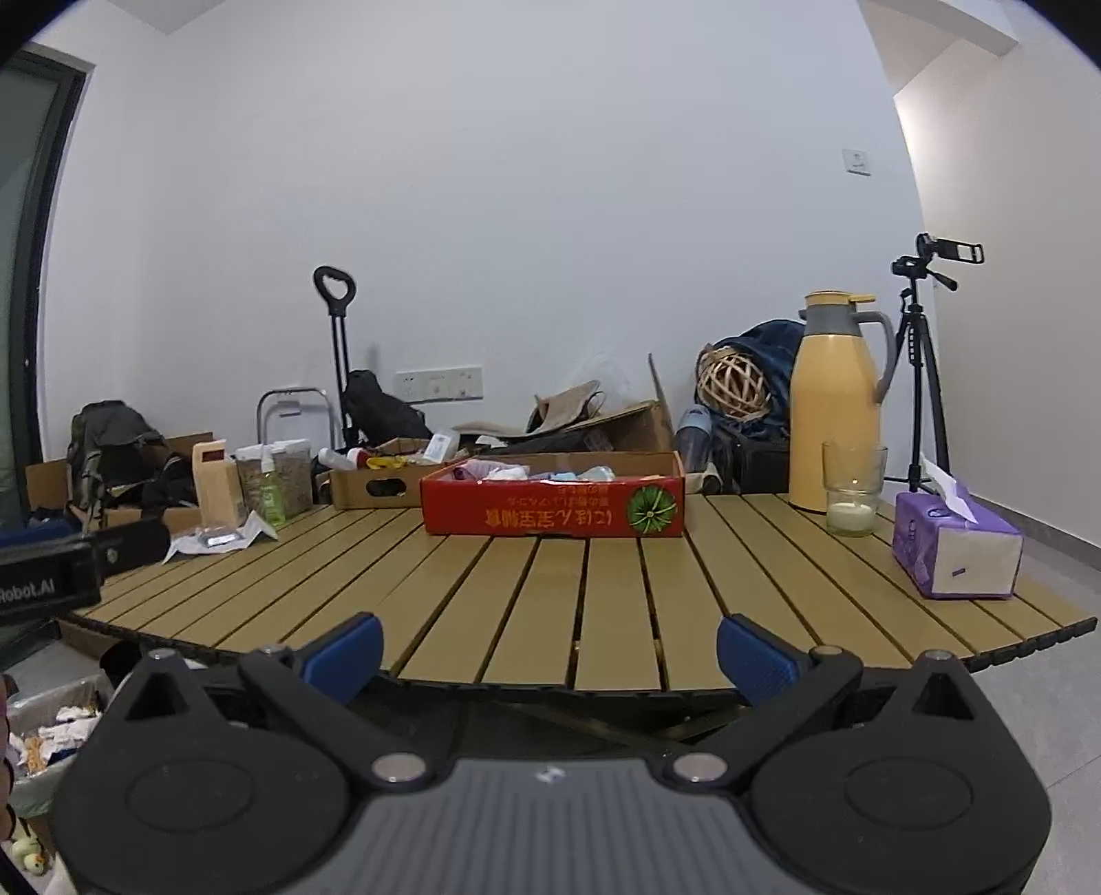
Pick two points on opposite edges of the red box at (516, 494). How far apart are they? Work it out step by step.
Real span ≈ 31.8 cm
Edges: (421, 496), (684, 493)
Apparent span = sqrt((684 - 421)^2 + (496 - 493)^2) = 263 px
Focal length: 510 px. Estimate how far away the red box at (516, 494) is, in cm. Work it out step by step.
Depth = focal length * real span / apparent span = 510 * 31.8 / 263 = 61.7 cm
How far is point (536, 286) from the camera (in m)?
1.285
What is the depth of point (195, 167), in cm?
124.9
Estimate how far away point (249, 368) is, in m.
1.402
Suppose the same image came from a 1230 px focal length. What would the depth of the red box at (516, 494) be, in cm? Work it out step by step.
Depth = focal length * real span / apparent span = 1230 * 31.8 / 263 = 148.7 cm
